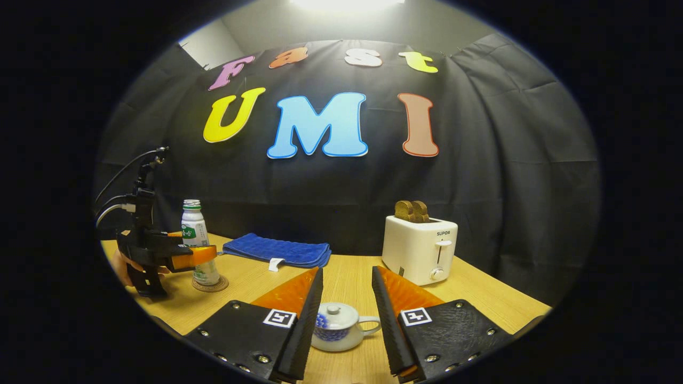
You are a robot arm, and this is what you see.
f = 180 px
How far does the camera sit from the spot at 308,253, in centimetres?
Looks like 48 cm.
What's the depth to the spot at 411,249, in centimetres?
Estimated at 31 cm.
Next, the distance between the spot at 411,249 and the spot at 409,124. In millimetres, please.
~500 mm
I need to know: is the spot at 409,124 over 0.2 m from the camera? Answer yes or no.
yes
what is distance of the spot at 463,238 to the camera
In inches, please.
Approximately 19 in.
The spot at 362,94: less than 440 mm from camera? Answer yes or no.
no
